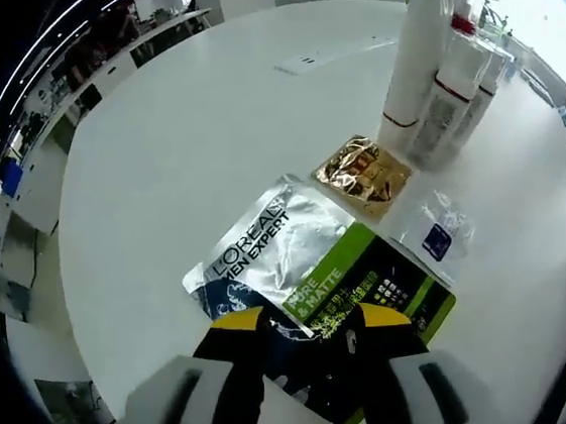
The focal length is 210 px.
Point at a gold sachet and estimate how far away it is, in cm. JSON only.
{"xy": [362, 173], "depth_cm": 16.5}
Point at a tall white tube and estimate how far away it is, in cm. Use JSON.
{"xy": [412, 51], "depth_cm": 9.1}
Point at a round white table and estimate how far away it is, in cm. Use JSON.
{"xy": [178, 137], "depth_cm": 20.4}
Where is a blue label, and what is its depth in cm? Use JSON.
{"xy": [436, 238], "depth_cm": 14.2}
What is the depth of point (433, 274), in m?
0.132
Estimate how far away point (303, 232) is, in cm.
14.8
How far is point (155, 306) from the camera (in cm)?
12.7
